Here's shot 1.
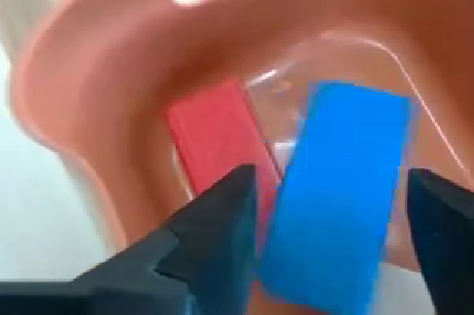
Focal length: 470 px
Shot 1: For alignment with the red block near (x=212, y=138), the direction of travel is left.
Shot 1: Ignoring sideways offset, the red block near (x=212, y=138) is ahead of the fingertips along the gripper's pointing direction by 2.1 in.
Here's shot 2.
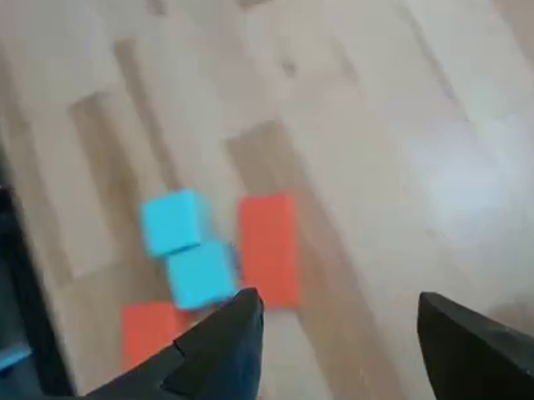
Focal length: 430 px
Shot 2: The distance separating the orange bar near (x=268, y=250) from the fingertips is 4.9 in.
